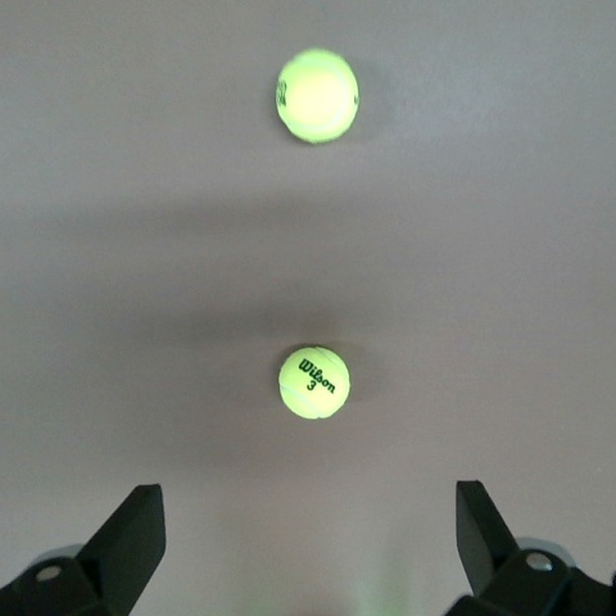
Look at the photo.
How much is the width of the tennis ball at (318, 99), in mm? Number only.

62

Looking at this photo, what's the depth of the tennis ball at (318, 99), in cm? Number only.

37.7

